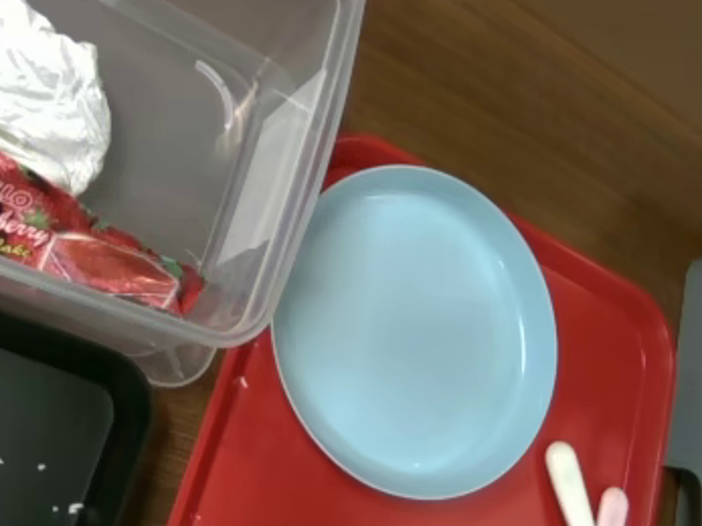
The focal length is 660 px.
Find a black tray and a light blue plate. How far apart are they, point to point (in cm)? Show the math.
Black tray: at (67, 421), depth ≈ 30.0 cm
Light blue plate: at (413, 324), depth ≈ 38.0 cm
Difference across the image ≈ 17.8 cm
Depth difference = 38.0 − 30.0 = 8.0 cm
Straight-line distance = √(difference across the image² + depth difference²) = √(17.8² + 8.0²) = 19.5 cm
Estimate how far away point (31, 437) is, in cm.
29.3
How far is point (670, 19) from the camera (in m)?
0.442
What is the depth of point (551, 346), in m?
0.398
